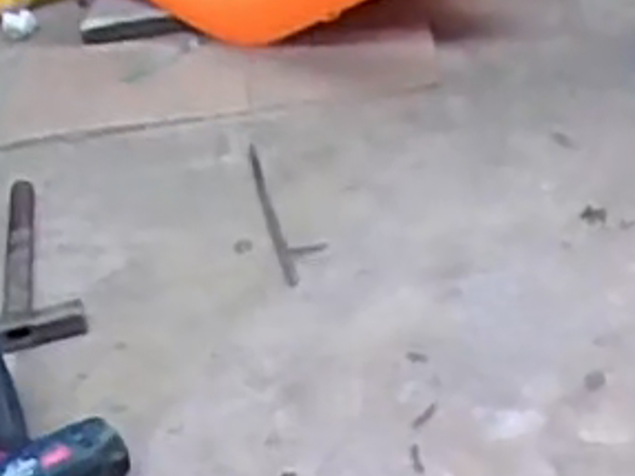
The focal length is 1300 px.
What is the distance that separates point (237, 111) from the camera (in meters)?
1.48

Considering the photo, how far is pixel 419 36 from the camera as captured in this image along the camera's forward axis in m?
1.71

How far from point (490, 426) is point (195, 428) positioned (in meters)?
0.21

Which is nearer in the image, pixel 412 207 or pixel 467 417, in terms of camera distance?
pixel 467 417

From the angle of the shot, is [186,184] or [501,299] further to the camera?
[186,184]

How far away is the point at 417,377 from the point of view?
3.233 ft

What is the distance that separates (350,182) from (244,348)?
0.31 meters

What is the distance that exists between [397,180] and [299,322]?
29.7 cm

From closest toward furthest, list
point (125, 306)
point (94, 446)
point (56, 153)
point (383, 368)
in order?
1. point (94, 446)
2. point (383, 368)
3. point (125, 306)
4. point (56, 153)

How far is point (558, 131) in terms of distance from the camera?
140.3cm

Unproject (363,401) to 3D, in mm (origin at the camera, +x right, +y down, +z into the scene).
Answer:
(35, 123, 972)

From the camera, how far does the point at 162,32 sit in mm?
1703

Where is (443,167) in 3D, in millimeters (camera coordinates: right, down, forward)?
(130, -73, 1350)

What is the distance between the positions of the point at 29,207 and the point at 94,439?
1.371 ft

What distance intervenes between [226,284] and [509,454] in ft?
1.13

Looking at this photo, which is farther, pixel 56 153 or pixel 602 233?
pixel 56 153

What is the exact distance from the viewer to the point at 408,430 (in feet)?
3.05

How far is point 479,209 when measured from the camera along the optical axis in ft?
4.08

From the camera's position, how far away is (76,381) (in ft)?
3.38

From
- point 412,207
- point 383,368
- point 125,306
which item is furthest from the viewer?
point 412,207

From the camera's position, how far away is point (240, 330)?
107.2 cm

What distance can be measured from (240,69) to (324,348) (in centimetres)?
62.2

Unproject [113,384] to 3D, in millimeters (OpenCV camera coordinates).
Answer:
(-158, 114, 1006)
